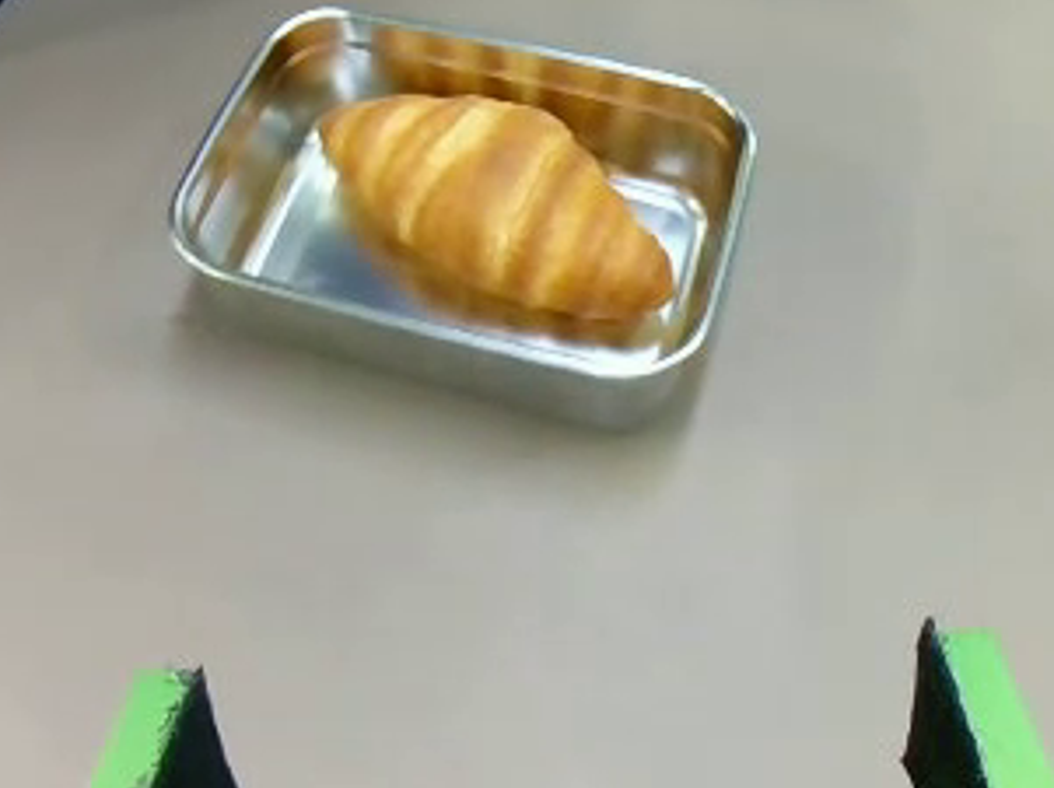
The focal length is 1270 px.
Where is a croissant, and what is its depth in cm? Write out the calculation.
Pixel: (481, 187)
Opposite edges: (333, 113), (671, 282)
Apparent size = √((671 - 333)² + (282 - 113)²) = 378 px
Actual size ≈ 14.2 cm
Distance = focal length · actual size / apparent size = 1270 · 14.2 / 378 = 47.7 cm
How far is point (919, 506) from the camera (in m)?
0.423
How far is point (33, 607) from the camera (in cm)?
39.6
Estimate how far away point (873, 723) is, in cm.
38.1
